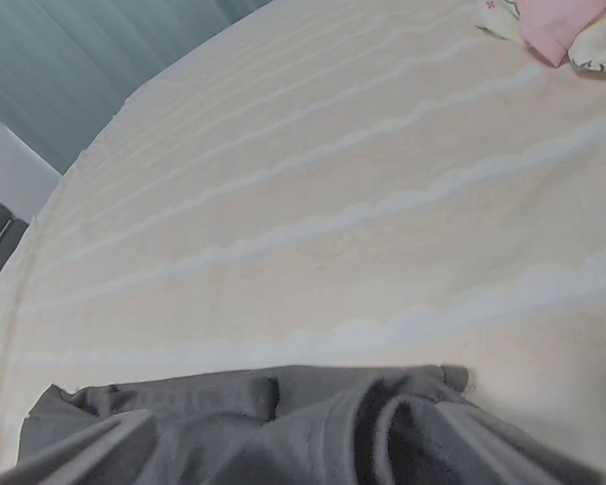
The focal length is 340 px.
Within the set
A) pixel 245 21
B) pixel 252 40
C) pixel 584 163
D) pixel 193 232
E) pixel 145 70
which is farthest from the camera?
pixel 145 70

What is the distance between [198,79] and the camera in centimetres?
67.9

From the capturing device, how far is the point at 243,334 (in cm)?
18.6

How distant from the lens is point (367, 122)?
0.25 meters

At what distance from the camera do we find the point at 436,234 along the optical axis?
16.3 centimetres

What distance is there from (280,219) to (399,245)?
0.297 feet

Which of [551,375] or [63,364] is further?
[63,364]

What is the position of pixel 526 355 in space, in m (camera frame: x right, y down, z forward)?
(0.085, 0.042, 0.111)

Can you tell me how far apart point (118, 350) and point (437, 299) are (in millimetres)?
232

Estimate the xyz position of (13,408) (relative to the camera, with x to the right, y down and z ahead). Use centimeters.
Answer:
(-31.8, 18.4, 27.3)

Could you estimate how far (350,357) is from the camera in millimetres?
148

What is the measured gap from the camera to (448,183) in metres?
0.18

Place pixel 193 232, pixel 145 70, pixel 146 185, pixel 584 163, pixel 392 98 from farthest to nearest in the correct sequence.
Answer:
pixel 145 70
pixel 146 185
pixel 193 232
pixel 392 98
pixel 584 163

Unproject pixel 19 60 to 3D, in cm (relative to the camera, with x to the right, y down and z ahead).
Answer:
(-159.0, -104.0, 139.1)

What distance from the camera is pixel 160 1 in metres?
1.23

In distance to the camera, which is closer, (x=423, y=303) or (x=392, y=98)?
(x=423, y=303)

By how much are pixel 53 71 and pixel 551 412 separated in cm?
225.8

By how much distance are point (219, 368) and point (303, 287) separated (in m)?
0.07

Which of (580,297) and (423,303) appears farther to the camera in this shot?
(423,303)

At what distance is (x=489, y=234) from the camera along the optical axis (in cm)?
14.7

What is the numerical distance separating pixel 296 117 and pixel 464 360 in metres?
0.26

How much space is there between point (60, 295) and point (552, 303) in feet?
1.58

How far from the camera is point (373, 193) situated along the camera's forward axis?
20.2cm
